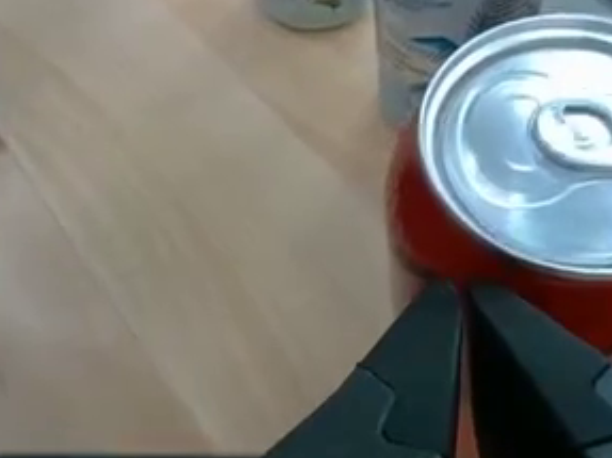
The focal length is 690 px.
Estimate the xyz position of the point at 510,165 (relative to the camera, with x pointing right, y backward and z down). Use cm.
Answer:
(3.3, -10.6, -1.0)

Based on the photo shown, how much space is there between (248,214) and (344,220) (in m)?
0.035

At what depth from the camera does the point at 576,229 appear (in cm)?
10.0

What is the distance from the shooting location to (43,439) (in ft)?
1.242

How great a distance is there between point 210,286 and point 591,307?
6.39 inches

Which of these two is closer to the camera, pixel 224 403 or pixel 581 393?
pixel 581 393

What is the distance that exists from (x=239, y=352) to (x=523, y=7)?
140mm

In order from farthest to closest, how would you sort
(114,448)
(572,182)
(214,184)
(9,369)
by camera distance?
(9,369) > (114,448) > (214,184) > (572,182)

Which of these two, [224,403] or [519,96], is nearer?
[519,96]

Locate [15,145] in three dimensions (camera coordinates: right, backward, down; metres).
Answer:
(-0.112, -0.291, -0.033)

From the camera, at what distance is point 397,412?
65 mm

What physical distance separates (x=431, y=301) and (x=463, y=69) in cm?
4.5

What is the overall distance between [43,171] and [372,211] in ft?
0.421

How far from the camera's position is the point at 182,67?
301 mm

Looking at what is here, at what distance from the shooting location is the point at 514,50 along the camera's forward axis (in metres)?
0.116

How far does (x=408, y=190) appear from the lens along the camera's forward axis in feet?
0.376

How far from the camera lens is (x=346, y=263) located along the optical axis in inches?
9.48

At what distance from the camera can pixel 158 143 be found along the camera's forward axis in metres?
0.281

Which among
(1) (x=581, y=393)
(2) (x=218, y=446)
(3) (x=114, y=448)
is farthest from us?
(3) (x=114, y=448)

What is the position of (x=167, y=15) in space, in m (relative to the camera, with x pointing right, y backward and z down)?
(-0.061, -0.320, -0.096)

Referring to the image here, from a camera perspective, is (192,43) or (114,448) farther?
(114,448)

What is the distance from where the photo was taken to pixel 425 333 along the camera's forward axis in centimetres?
8.3
